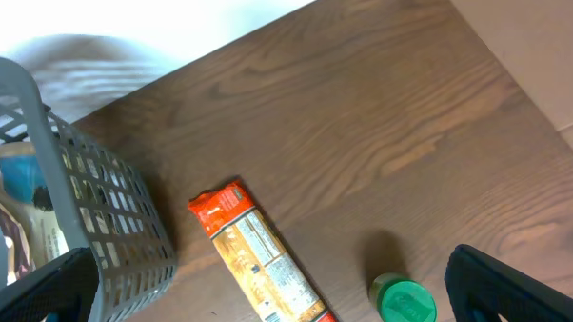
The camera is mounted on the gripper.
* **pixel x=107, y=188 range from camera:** 0.345 metres
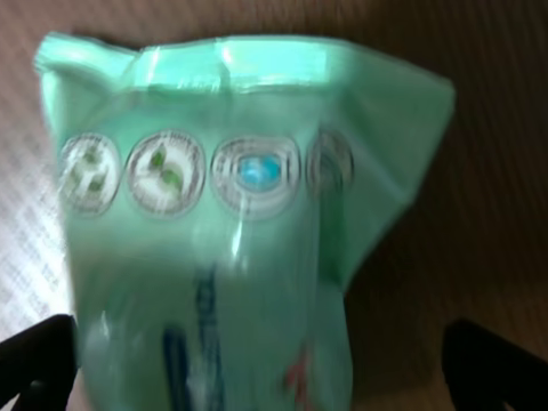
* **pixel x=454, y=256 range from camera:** 0.110 metres
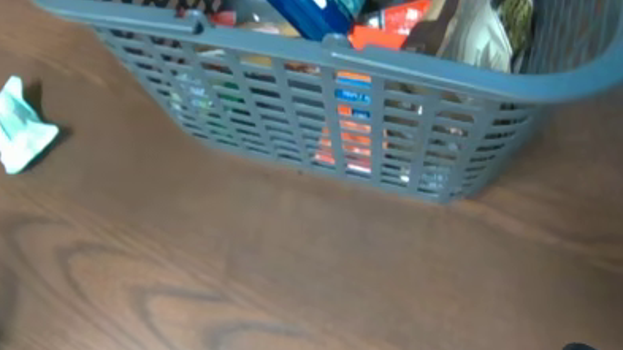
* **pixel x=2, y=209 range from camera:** 0.603 metres
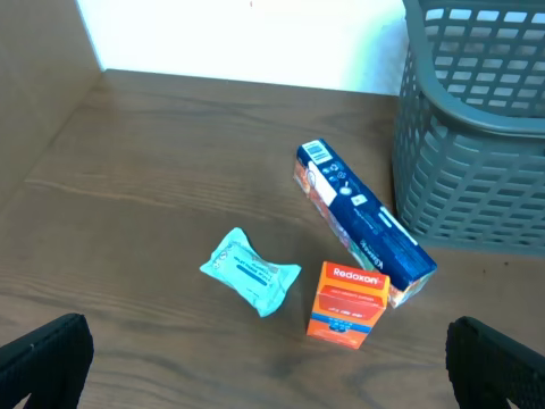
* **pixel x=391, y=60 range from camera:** 0.714 metres
